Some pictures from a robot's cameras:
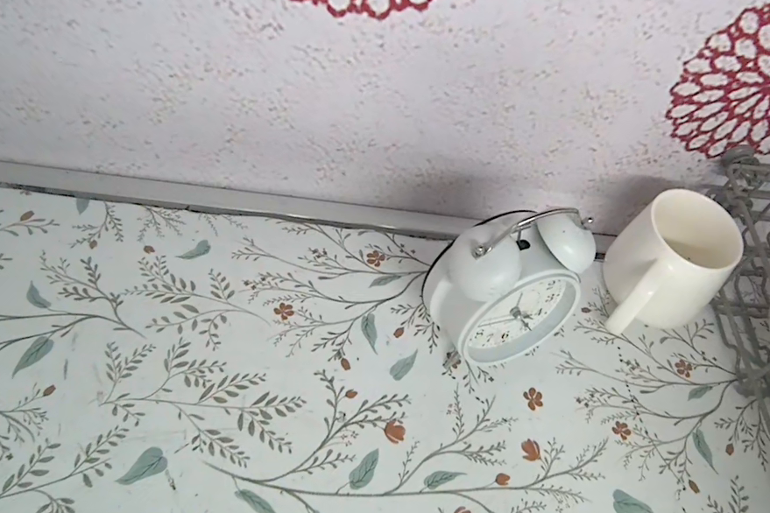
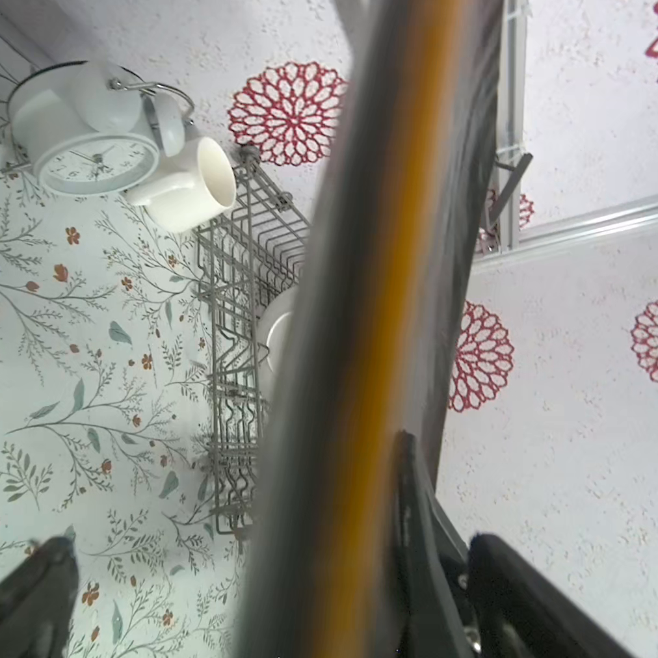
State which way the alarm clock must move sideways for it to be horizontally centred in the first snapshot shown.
left
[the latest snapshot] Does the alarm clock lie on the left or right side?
left
